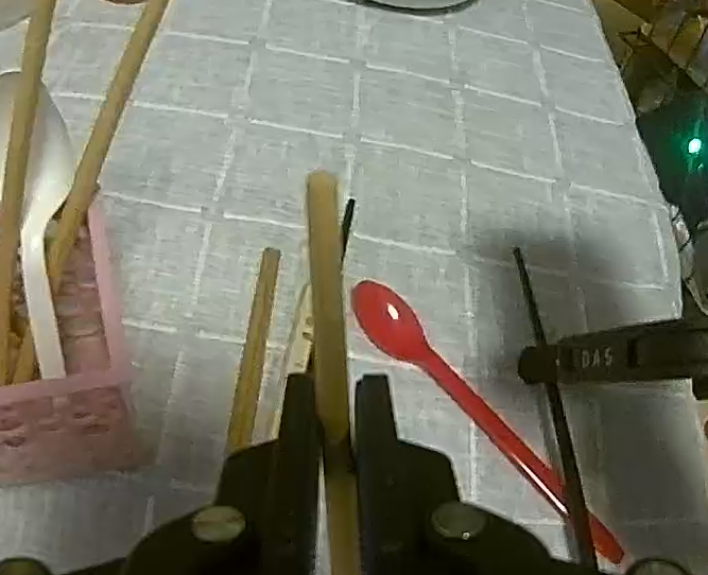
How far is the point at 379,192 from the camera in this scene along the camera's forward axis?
371mm

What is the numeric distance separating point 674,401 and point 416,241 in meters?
0.17

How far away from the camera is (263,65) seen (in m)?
0.41

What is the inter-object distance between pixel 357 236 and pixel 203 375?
0.375 ft

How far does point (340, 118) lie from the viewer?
396 millimetres

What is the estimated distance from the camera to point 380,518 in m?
0.09

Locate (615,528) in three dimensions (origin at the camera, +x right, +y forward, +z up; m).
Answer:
(0.128, 0.288, -0.120)

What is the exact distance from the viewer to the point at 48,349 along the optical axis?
21.8cm

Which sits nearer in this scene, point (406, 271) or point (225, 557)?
point (225, 557)

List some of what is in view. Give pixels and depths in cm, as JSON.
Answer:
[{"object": "wooden chopstick", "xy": [326, 307], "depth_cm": 11.9}]

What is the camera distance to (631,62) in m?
0.64

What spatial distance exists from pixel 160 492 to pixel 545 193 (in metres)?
0.29

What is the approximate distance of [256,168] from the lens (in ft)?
1.19

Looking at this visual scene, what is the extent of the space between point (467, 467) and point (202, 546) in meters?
0.23

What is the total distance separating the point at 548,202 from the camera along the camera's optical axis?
0.40 m

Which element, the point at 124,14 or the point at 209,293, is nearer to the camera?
the point at 209,293

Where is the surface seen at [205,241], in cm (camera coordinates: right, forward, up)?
(-7.6, 32.9, 2.3)

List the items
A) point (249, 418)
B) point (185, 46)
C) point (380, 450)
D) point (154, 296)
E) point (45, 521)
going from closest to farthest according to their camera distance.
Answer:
point (380, 450), point (45, 521), point (249, 418), point (154, 296), point (185, 46)
